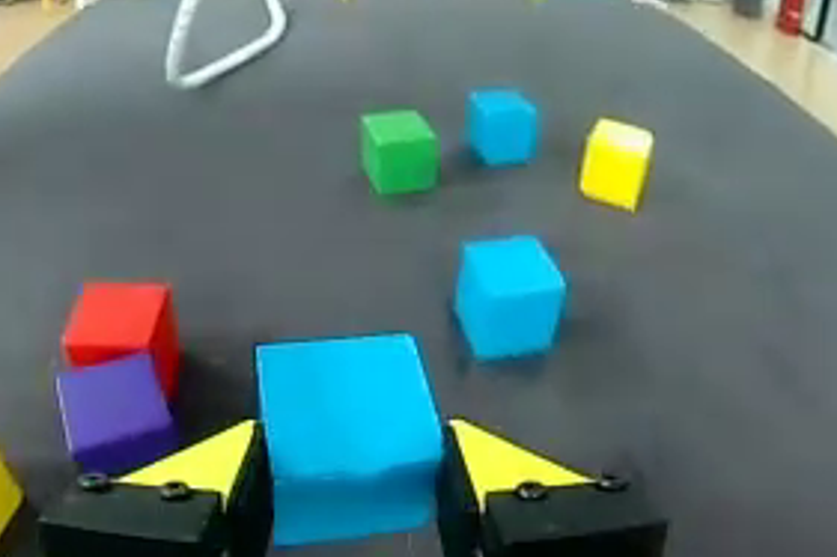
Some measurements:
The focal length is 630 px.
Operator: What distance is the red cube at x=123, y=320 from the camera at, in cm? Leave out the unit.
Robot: 18.7
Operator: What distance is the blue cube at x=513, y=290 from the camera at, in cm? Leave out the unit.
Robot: 20.6
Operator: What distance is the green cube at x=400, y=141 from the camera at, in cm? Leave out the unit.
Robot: 30.0
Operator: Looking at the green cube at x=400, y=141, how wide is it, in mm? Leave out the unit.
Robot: 38
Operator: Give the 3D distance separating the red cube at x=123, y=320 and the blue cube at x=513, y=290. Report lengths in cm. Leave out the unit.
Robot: 12.8
